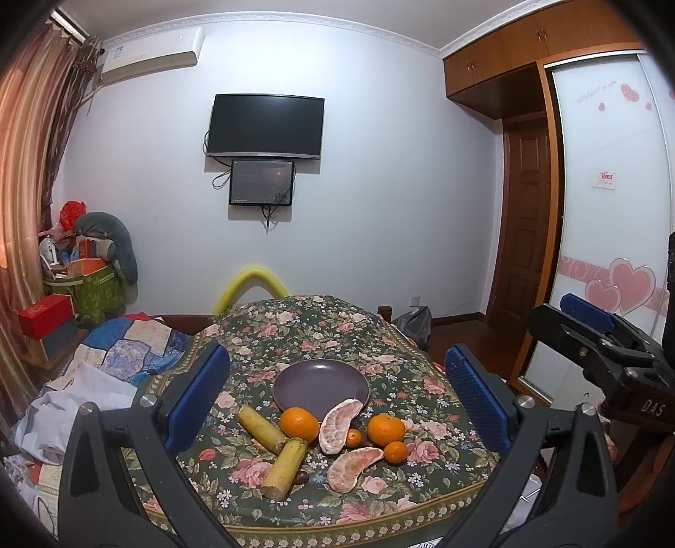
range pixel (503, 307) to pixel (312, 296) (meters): 1.9
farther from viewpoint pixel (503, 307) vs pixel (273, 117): pixel (503, 307)
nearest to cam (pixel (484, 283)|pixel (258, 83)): pixel (258, 83)
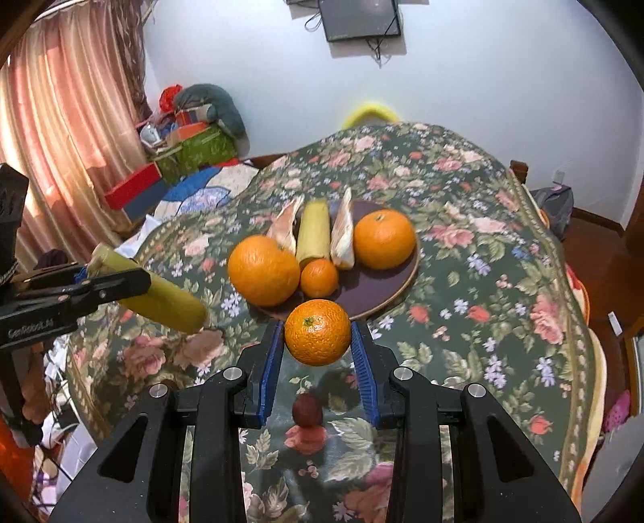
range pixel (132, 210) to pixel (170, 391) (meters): 1.2
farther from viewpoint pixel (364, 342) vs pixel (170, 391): pixel (364, 342)
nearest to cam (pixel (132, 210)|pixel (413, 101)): pixel (132, 210)
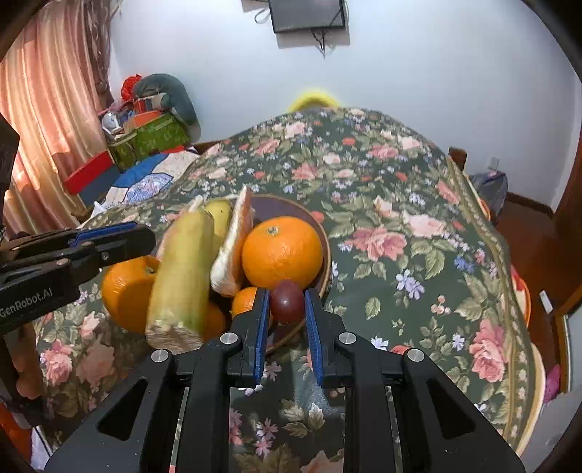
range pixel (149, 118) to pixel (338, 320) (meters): 1.7
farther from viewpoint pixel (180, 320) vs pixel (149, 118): pixel (149, 118)
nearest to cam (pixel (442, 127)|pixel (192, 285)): pixel (192, 285)
